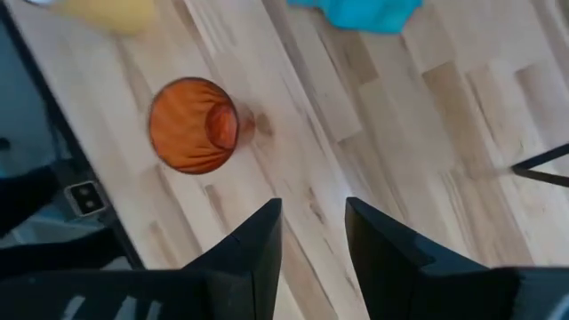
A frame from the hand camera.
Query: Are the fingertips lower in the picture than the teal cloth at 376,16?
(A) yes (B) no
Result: A
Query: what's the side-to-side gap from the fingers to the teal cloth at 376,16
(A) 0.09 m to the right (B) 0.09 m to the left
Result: A
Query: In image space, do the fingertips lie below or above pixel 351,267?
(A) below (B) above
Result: B
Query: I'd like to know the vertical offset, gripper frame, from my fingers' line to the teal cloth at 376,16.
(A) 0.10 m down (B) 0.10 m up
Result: B
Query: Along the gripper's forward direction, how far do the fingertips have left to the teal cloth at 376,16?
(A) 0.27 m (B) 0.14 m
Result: A
